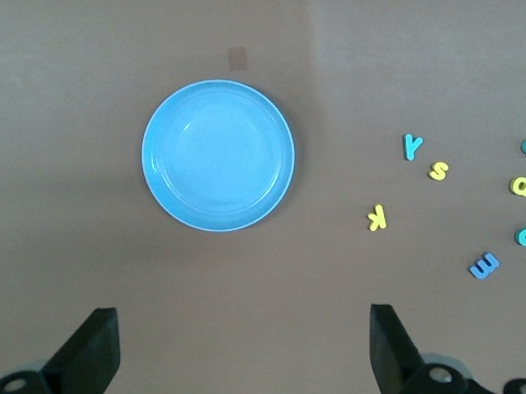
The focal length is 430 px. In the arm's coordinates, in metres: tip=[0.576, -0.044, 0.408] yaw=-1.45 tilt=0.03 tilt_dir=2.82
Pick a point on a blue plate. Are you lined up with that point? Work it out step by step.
Blue plate: at (217, 156)
Where the gripper would land: (269, 165)
Gap right in the picture ≈ -0.070 m
Gap up in the picture ≈ 0.013 m
Picture right, in the arm's axes = (cos(yaw), sin(yaw)) = (cos(-1.45), sin(-1.45)) = (0.121, -0.993)
Picture up, in the arm's axes = (-sin(yaw), cos(yaw)) = (0.993, 0.121)
Move = gap right · picture right + gap up · picture up = -0.070 · (0.121, -0.993) + 0.013 · (0.993, 0.121) = (0.004, 0.071) m
Goal = tip + move = (0.576, -0.044) + (0.004, 0.071) = (0.580, 0.027) m
Length of the move = √(0.004² + 0.071²) = 0.071 m
Lined up (within 0.02 m)? 0.071 ≥ 0.02, so no
